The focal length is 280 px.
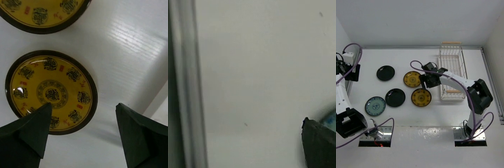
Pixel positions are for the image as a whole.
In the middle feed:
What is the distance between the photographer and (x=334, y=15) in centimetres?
35.6

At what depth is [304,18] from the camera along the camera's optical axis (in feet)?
1.19

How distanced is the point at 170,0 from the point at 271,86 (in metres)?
0.20

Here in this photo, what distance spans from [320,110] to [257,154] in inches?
4.32

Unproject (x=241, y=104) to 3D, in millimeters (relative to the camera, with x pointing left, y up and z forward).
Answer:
(16, -29, 397)

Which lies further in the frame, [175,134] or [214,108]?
[175,134]

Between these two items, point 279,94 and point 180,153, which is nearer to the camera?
point 279,94

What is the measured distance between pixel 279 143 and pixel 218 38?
16.9 cm

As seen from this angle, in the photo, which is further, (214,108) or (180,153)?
(180,153)

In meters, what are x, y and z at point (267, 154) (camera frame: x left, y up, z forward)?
(-0.022, -0.101, 0.401)

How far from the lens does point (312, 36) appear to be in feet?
1.20

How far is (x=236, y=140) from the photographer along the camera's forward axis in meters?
0.41

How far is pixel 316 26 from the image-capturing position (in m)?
0.36

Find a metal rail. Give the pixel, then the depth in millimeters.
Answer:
[184,61], 443 millimeters

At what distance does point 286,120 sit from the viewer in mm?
389

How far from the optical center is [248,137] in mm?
403

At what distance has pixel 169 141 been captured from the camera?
1.602 ft

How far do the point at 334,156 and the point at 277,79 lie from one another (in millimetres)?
278
